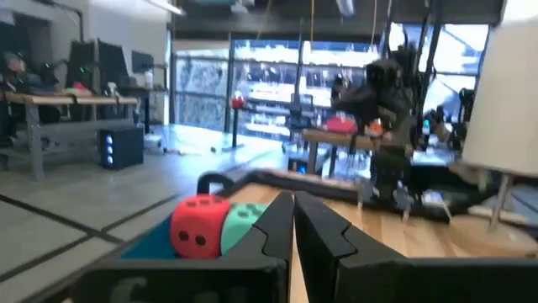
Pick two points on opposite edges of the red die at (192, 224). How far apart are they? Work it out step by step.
Actual size ≈ 7.4 cm
Edges: (172, 220), (220, 231)
Size in the image = √((220 - 172)² + (231 - 220)²) = 49 px
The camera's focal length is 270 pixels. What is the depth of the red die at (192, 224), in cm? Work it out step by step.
Depth = focal length · actual size / size in the image = 270 · 7.4 / 49 = 40.8 cm
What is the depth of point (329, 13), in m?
4.26
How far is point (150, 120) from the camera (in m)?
5.34
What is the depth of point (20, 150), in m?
2.93
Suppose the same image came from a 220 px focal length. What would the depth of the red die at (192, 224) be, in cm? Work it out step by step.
Depth = focal length · actual size / size in the image = 220 · 7.4 / 49 = 33.2 cm
